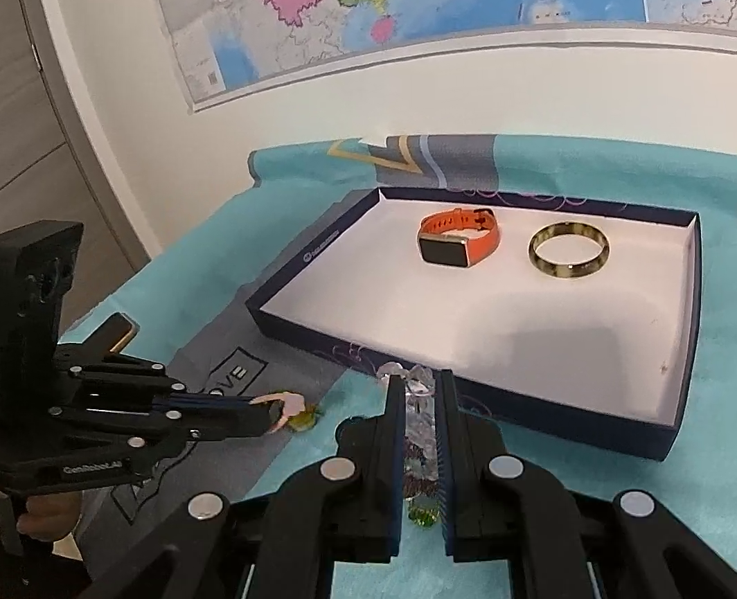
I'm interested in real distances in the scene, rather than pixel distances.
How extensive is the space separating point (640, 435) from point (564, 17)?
338mm

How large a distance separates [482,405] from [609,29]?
0.322 m

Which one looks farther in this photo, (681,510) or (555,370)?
(555,370)

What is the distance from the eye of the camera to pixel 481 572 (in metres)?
0.153

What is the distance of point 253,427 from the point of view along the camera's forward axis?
8.06 inches

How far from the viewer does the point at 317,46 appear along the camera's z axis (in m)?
0.469

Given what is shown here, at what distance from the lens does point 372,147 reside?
1.639 ft

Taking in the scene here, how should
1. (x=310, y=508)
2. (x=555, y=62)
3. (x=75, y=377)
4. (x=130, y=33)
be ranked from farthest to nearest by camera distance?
(x=130, y=33)
(x=555, y=62)
(x=75, y=377)
(x=310, y=508)

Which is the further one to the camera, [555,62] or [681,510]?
[555,62]

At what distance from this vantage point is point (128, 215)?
133.6cm

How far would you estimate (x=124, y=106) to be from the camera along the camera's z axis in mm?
950

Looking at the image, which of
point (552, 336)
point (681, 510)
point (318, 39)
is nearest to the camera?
point (681, 510)

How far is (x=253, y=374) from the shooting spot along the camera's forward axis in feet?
0.996

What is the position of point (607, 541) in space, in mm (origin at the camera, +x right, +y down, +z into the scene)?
(43, 46, 61)

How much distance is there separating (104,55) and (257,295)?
1.069 m

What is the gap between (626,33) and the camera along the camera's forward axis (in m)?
0.256

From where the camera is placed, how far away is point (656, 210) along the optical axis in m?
0.252

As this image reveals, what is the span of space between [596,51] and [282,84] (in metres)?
0.432

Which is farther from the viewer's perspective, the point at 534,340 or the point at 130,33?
the point at 130,33

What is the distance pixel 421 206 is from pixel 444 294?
123mm

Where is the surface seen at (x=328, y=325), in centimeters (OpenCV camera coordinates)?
(-3.0, 1.9, 31.6)

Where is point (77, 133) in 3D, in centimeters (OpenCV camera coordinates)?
(-100.8, -53.7, 111.6)

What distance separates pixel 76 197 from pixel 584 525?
1576 mm
